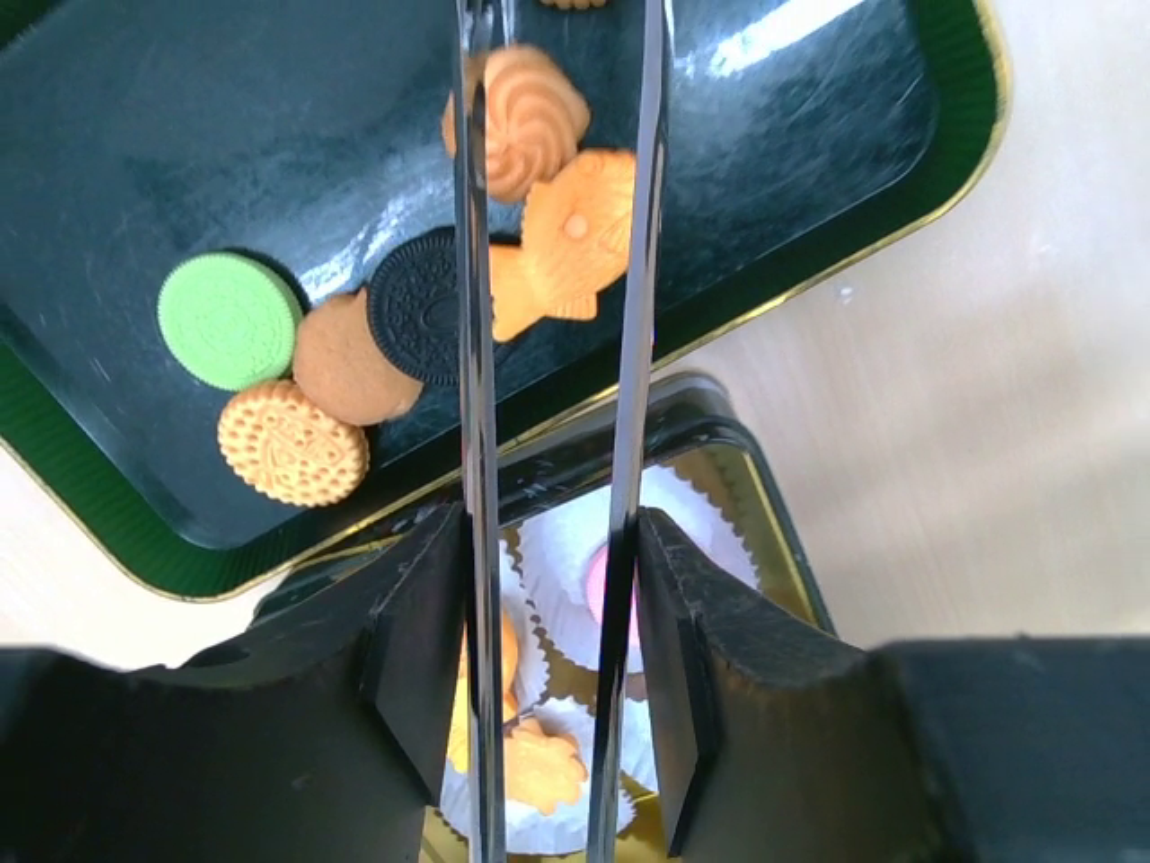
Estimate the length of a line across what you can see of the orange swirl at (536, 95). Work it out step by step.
Physical span ≈ 3.5 cm
Endpoints: (536, 49), (538, 180)
Apparent span = sqrt((538 - 536)^2 + (180 - 49)^2) = 131 px
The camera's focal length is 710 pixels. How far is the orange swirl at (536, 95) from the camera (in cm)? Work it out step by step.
Distance from the camera = focal length * physical span / apparent span = 710 * 3.5 / 131 = 19.0 cm
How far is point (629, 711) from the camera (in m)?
0.268
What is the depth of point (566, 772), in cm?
28.0
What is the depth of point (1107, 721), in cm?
3.2
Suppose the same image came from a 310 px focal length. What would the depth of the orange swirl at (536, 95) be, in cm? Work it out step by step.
Distance from the camera = focal length * physical span / apparent span = 310 * 3.5 / 131 = 8.3 cm
